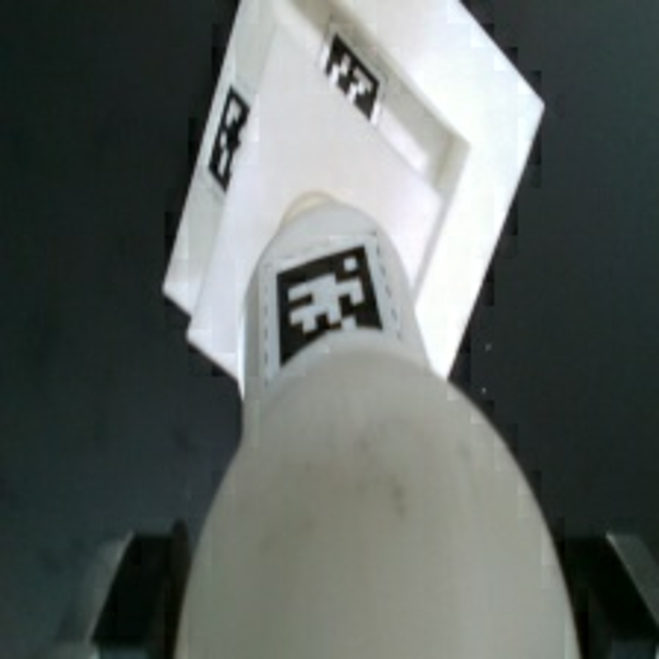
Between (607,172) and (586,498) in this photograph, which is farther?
(586,498)

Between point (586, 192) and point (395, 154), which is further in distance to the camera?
point (586, 192)

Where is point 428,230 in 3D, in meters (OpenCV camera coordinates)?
(0.028, -0.016, 0.138)

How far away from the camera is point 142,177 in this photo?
0.188 m

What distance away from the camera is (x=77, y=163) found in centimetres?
18.5

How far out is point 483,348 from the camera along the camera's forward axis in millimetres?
214

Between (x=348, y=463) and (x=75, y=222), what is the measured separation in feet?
0.541

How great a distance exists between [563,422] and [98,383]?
0.212 metres

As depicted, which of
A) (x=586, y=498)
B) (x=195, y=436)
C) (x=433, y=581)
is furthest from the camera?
(x=586, y=498)

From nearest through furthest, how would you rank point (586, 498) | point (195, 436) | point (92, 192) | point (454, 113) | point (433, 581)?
point (433, 581) → point (454, 113) → point (92, 192) → point (195, 436) → point (586, 498)

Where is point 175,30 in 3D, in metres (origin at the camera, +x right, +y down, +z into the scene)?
(-0.062, -0.064, 0.181)

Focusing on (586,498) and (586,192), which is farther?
(586,498)

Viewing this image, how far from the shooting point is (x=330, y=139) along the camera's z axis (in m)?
0.132

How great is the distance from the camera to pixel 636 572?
83 millimetres

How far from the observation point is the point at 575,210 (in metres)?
0.207

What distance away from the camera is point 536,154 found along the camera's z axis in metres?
0.201

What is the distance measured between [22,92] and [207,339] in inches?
4.17

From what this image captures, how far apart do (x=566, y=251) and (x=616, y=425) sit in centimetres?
5.9

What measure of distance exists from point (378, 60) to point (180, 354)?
107mm

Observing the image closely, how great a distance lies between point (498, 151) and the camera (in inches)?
6.69

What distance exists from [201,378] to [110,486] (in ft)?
0.163

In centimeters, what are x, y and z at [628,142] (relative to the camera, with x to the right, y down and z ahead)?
(12.9, -4.5, 20.4)

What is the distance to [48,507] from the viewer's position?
20.6 cm
